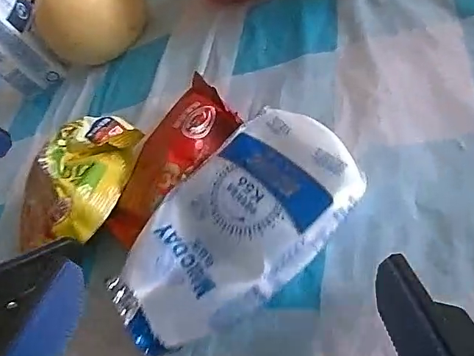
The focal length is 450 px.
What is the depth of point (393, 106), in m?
0.161
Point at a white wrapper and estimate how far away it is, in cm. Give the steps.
Position in the image: (257, 229)
Endpoints: (128, 333), (337, 136)
Span in the image = √((337 - 128)² + (333 - 136)²) = 287 px
True span ≈ 9.3 cm
Depth = focal length · true span / span in the image = 450 · 9.3 / 287 = 14.6 cm
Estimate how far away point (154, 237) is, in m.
0.152
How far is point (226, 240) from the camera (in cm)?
14.0
